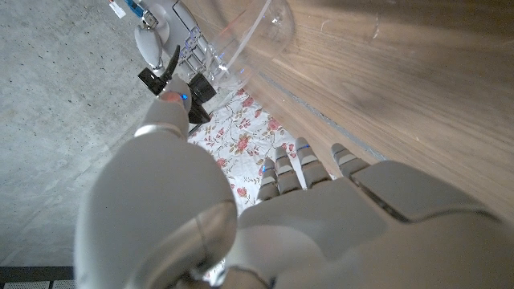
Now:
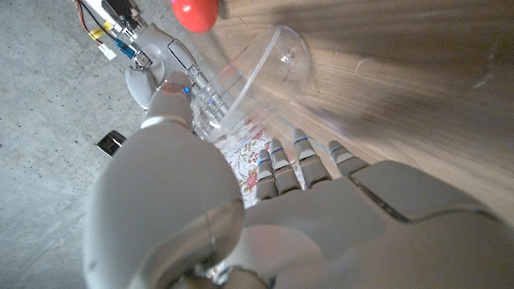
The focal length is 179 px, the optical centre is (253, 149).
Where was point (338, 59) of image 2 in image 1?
[311, 21]
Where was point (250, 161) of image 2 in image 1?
[242, 127]
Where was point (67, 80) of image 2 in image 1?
[57, 35]
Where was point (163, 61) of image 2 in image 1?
[168, 21]
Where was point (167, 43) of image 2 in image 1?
[172, 4]
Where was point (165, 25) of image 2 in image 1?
out of view
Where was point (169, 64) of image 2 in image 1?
[173, 25]
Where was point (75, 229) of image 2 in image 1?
[73, 187]
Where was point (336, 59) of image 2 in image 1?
[309, 21]
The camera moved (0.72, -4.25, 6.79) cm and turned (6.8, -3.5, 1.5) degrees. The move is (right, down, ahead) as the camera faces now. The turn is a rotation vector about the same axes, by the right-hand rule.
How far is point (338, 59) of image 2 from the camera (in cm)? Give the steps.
In image 1: (311, 21)
Lens distortion: small, but non-square pixels can throw off triangulation
Estimated depth: about 13.4 cm
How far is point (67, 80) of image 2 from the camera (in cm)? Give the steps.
In image 1: (57, 35)
Lens distortion: small, but non-square pixels can throw off triangulation
Estimated depth: about 62.0 cm
